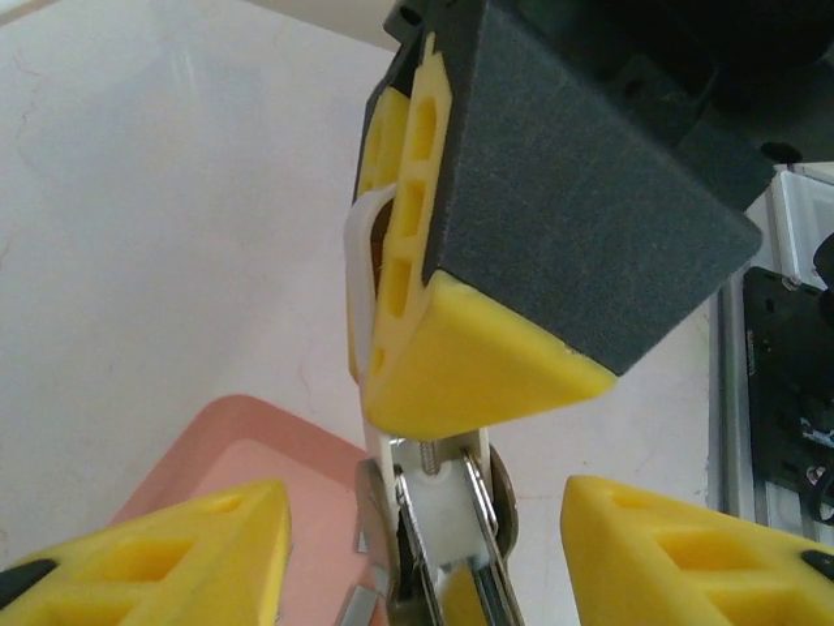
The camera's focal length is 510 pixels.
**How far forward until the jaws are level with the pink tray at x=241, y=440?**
~6.2 in

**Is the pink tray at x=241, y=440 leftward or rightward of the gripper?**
left

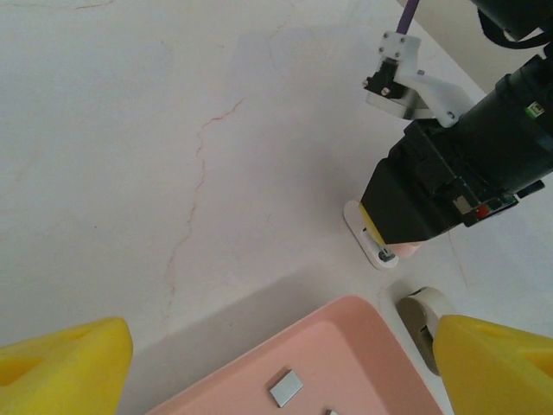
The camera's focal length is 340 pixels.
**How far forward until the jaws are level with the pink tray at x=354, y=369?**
~3.8 in

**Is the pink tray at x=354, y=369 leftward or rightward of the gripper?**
right

